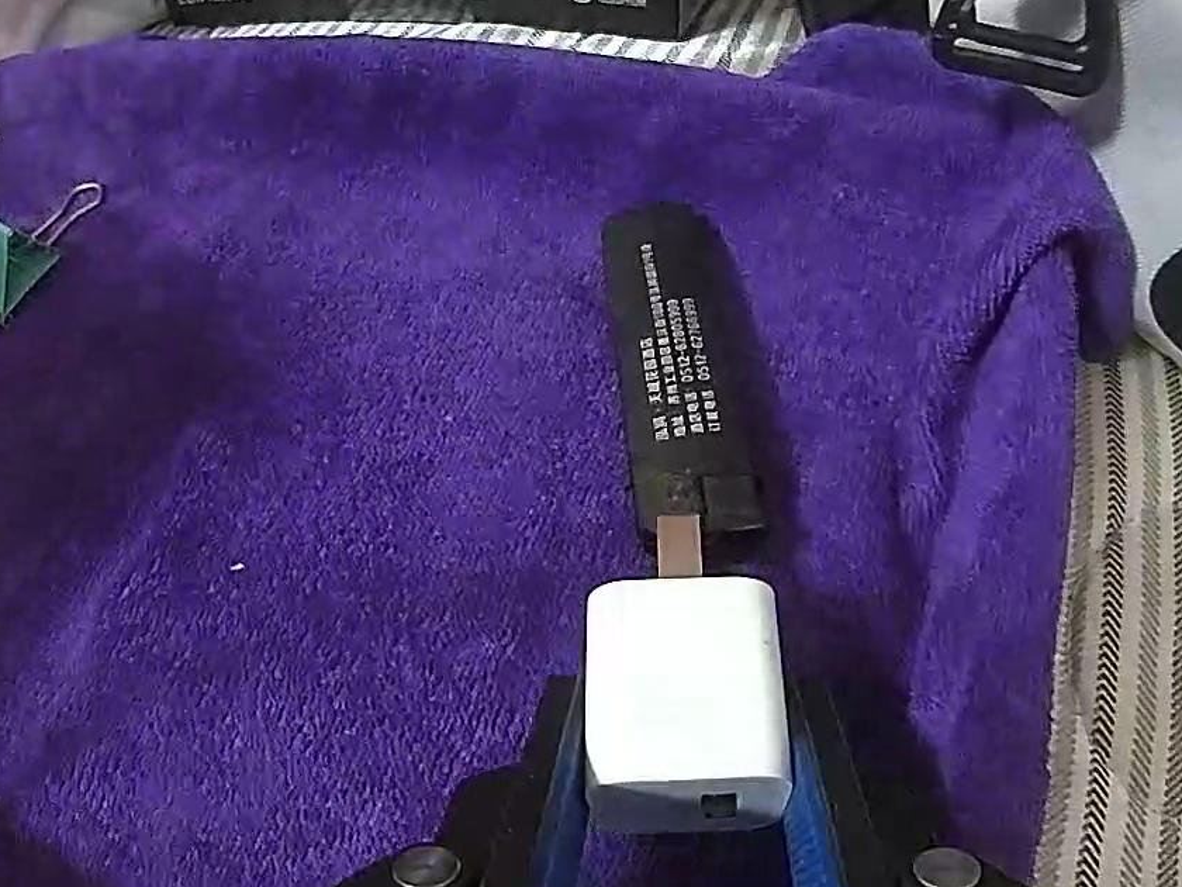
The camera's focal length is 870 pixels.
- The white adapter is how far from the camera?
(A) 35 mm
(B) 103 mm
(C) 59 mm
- B
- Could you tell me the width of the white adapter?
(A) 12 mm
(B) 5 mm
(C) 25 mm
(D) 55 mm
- C
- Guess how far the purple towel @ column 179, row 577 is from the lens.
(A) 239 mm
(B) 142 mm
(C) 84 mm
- B
